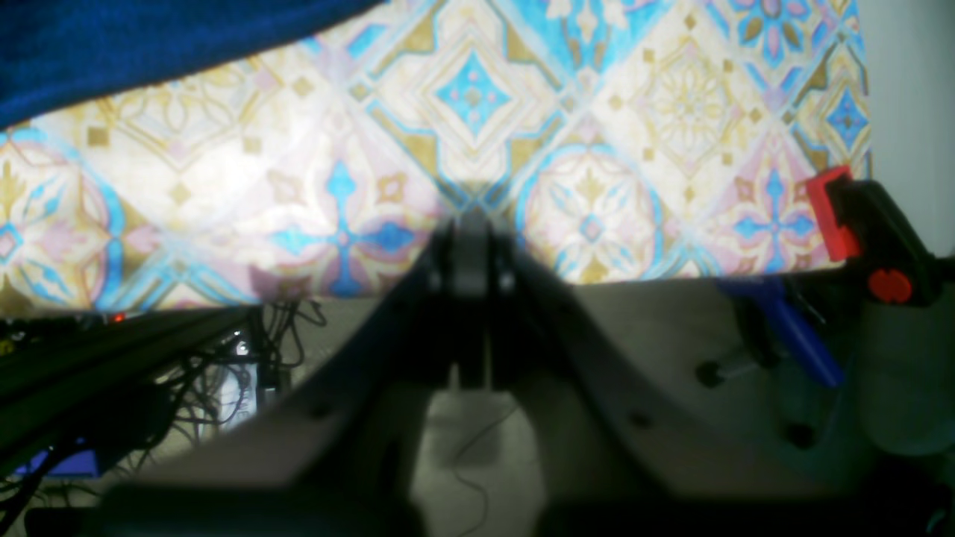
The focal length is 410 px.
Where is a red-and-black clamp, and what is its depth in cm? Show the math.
Location: (870, 237)
Edges: (815, 177), (930, 303)
Apparent span = sqrt((930 - 815)^2 + (303 - 177)^2) = 171 px
Actual span: about 9.7 cm
Distance = focal length * actual span / apparent span = 410 * 9.7 / 171 = 23.3 cm
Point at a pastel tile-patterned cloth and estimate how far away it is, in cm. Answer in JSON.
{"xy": [631, 121], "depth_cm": 22.1}
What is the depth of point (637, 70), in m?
0.221
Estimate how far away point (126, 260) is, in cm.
16.0
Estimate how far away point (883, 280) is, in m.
0.246
